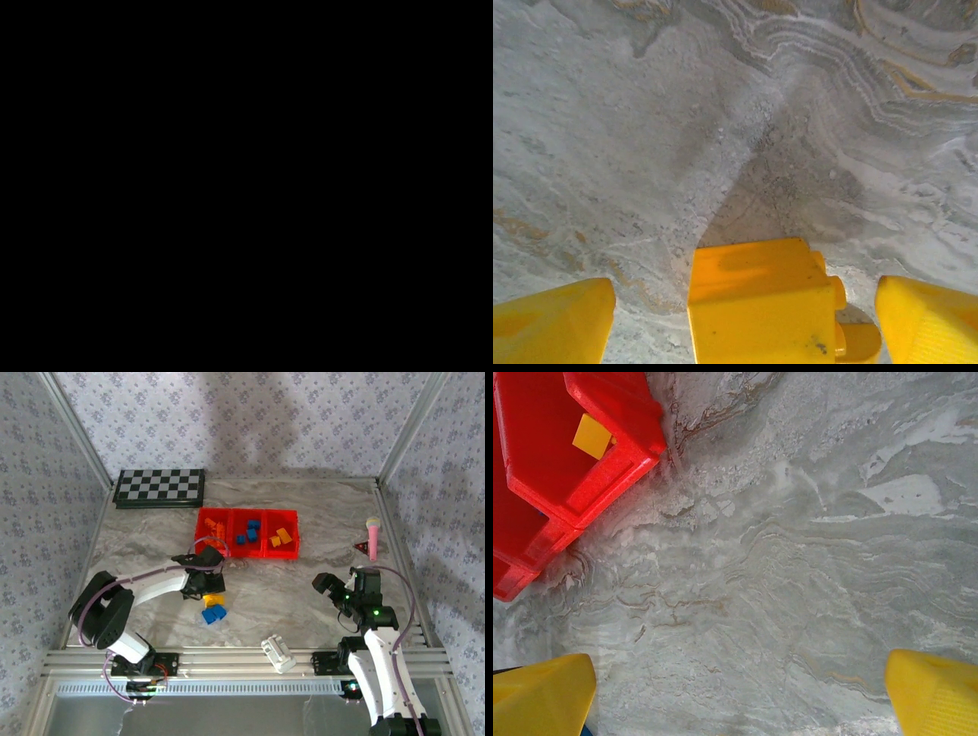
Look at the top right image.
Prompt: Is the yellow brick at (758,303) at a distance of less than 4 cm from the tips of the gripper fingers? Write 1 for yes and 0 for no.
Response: 1

